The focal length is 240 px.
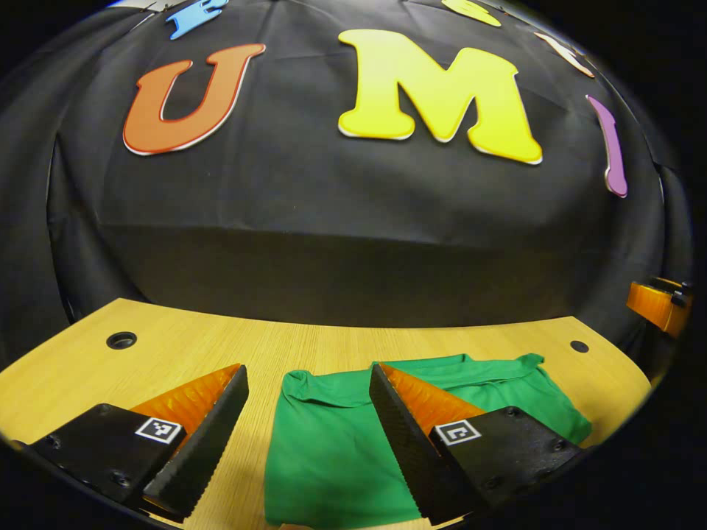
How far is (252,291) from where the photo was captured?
315 mm

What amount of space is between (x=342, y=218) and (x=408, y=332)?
0.804ft

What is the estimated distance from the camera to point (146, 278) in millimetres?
278

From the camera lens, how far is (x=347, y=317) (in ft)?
1.145

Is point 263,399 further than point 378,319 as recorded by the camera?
No

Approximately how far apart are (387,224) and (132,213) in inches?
15.63

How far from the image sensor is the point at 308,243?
303mm

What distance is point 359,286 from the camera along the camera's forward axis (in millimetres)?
333

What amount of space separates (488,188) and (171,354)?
1.818ft

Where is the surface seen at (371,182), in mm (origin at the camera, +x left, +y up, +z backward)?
(-27, 123, -293)

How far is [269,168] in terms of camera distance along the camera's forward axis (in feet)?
0.881

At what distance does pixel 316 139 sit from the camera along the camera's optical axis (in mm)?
269

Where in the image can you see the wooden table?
(176, 353)

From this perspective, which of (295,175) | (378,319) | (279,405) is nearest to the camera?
(279,405)

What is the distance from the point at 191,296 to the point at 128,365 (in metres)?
0.167

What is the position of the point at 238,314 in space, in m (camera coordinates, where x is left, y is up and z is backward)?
(0.176, -0.089, -0.328)

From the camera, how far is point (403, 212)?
30.9 centimetres

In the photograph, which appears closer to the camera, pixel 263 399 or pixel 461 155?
pixel 263 399

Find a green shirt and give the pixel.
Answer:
(323, 442)
